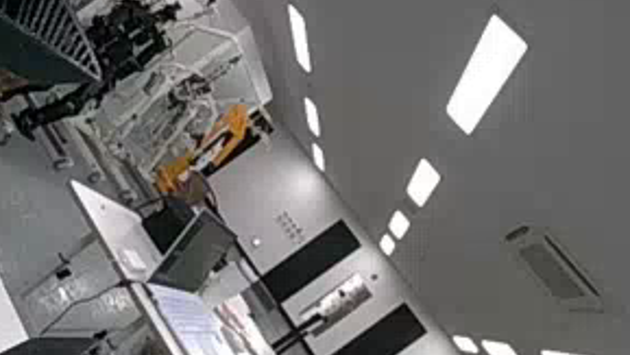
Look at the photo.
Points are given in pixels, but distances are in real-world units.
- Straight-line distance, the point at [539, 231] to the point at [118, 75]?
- 11.0ft
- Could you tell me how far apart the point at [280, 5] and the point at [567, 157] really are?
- 12.7ft
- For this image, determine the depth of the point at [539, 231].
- 12.5ft
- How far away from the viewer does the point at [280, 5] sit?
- 18.9ft
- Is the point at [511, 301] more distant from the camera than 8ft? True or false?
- true
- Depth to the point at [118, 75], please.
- 10.7ft
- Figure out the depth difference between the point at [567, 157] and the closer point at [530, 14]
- 1.5ft
